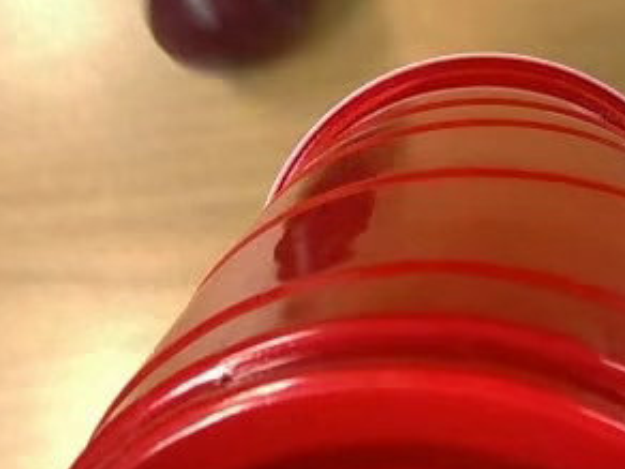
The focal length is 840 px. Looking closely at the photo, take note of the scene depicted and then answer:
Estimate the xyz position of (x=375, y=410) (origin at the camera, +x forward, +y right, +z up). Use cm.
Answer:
(5.3, 0.4, -1.1)

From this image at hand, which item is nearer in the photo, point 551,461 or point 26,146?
point 551,461

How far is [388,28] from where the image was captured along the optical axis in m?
0.26

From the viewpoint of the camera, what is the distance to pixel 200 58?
0.790 ft

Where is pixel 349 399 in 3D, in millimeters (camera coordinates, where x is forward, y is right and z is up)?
(53, 2, -10)

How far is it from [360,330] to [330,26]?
215 millimetres

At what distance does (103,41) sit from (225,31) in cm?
6.3

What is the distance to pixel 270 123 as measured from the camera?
0.866ft

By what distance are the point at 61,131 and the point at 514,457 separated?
0.25 meters

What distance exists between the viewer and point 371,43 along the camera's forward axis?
0.26m

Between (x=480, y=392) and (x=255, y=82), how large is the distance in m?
0.22

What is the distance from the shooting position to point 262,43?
236 millimetres

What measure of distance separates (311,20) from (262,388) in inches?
8.63

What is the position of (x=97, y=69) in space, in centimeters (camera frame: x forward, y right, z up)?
(27.6, -6.9, 5.4)

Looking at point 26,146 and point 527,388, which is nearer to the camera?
point 527,388

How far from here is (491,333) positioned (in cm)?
5.4

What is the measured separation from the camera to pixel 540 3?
9.63 inches

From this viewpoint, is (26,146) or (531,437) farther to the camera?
(26,146)

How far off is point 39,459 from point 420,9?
18.9 centimetres

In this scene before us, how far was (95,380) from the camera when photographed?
27.9cm

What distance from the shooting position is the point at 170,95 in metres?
0.27
